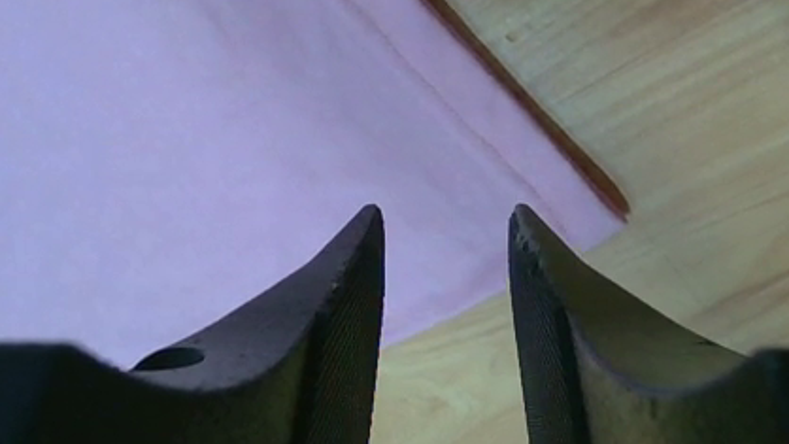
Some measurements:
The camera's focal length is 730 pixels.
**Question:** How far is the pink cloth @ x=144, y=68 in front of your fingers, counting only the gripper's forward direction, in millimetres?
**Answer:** ~84 mm

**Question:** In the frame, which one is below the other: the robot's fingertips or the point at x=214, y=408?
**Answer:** the point at x=214, y=408

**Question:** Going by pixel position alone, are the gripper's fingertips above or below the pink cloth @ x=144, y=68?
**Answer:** below

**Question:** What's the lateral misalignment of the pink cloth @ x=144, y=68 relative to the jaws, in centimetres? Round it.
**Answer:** 10 cm left

